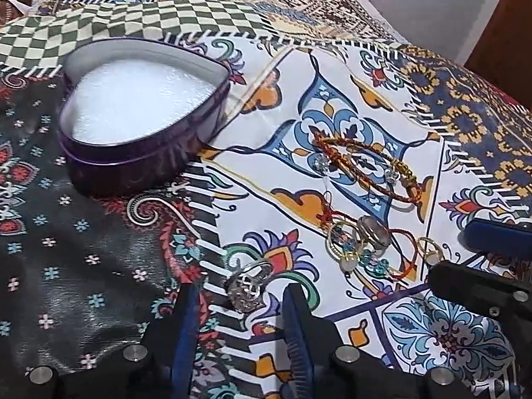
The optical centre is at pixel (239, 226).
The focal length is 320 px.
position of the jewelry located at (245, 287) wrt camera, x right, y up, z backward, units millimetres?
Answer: [1, -32, -134]
